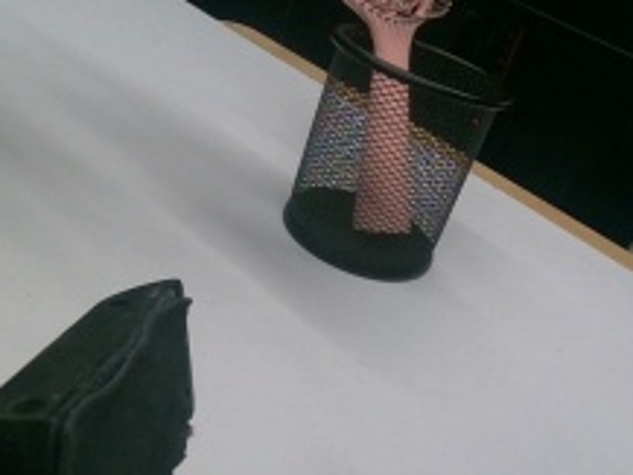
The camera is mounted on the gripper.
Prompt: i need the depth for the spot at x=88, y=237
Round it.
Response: 0.27 metres

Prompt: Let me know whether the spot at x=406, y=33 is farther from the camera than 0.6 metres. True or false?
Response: false

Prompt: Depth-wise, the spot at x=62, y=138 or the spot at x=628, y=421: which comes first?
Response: the spot at x=628, y=421

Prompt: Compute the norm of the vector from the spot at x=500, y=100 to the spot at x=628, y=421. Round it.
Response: 0.16 metres

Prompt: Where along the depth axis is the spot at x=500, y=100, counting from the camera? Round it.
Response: 0.28 metres

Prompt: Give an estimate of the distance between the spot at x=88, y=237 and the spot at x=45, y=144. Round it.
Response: 0.08 metres

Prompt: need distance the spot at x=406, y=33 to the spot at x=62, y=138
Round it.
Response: 0.18 metres

